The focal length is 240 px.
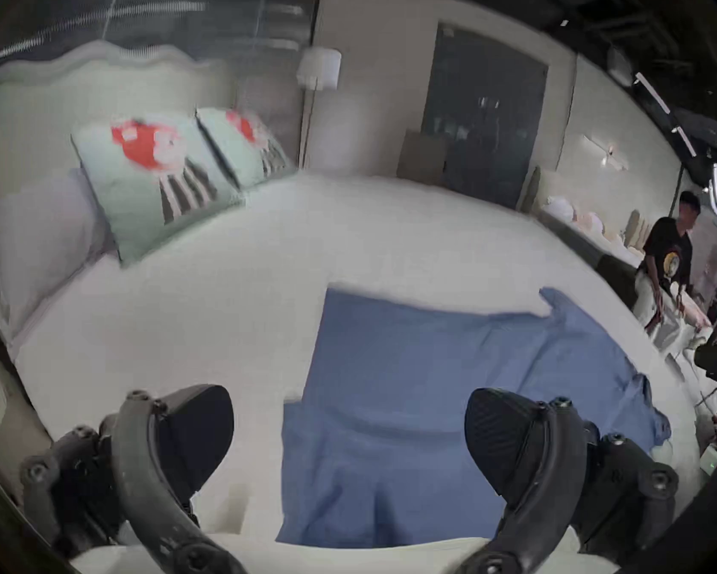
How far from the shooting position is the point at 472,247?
2.131 feet

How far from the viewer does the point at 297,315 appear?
0.337 m

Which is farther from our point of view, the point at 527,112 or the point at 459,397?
the point at 527,112

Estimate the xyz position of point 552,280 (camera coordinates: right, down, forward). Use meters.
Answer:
(0.579, -0.013, 0.577)

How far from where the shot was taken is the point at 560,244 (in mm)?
952

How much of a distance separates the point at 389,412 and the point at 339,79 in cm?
303.7

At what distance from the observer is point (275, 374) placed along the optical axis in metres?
0.255

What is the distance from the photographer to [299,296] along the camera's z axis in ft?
1.215

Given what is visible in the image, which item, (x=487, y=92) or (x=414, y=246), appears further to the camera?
(x=487, y=92)

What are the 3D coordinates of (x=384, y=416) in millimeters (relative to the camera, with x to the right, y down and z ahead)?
(28, 137, 234)

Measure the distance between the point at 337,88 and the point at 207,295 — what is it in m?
2.835

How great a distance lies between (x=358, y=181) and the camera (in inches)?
43.86

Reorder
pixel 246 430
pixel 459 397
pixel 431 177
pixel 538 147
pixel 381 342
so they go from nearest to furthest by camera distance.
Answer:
1. pixel 246 430
2. pixel 459 397
3. pixel 381 342
4. pixel 431 177
5. pixel 538 147

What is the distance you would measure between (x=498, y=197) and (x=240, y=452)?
3351 millimetres

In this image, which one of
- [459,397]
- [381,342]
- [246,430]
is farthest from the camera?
[381,342]

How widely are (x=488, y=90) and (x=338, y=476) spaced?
10.856 feet

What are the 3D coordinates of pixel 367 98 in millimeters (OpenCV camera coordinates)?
(119, -2078, 2153)

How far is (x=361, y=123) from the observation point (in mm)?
2321

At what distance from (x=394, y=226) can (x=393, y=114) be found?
7.734 ft

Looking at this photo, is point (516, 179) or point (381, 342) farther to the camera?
point (516, 179)

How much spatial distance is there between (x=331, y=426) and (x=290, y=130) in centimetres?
254.4

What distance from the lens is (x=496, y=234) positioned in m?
0.802

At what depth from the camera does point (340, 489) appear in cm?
16.4
